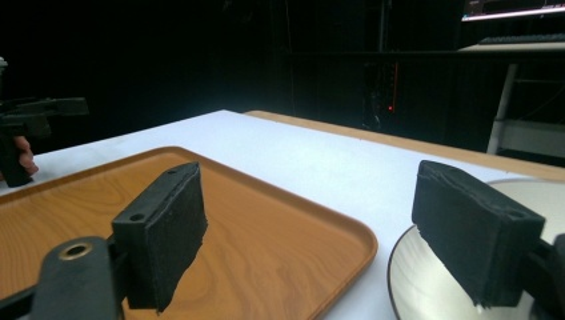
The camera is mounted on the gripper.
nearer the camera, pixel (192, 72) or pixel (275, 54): pixel (192, 72)
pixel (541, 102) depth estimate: 1.36 metres
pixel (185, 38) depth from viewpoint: 1.17 metres
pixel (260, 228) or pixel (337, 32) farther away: pixel (337, 32)
